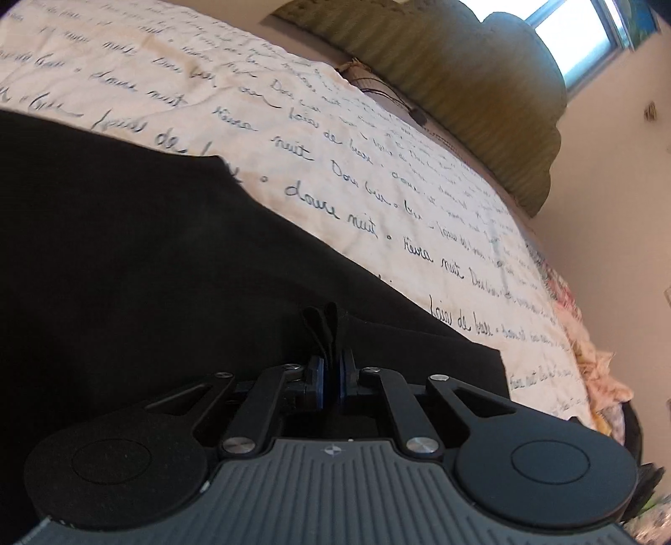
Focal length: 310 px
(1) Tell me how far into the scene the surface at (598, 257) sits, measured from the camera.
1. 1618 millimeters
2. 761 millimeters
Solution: 1
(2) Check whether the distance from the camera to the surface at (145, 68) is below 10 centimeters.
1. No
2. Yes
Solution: 1
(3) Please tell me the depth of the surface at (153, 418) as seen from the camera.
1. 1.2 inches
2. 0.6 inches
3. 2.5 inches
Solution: 3
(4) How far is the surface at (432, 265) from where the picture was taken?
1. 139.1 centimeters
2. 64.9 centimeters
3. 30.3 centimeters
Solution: 3
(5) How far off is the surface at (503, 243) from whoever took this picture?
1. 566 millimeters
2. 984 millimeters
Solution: 1
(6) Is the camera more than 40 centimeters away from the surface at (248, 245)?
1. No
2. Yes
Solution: 1
